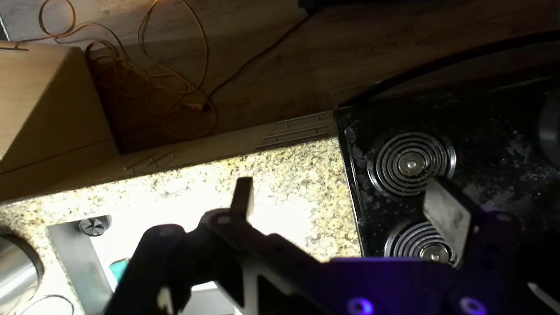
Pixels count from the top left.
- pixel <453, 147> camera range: 710mm
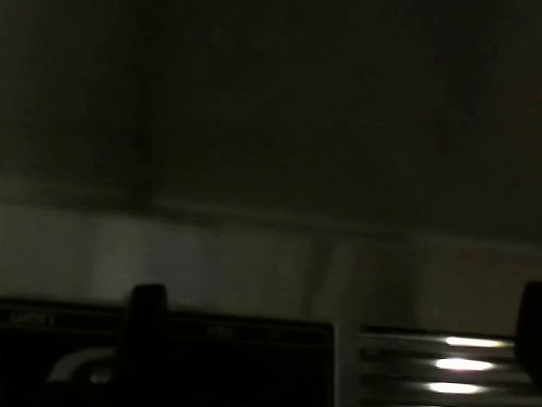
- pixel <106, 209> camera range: 162mm
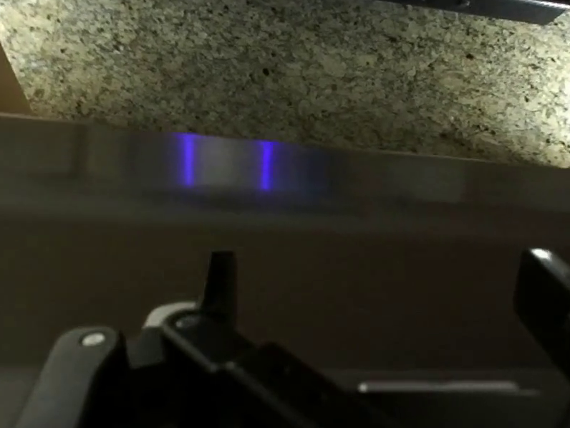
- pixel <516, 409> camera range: 91mm
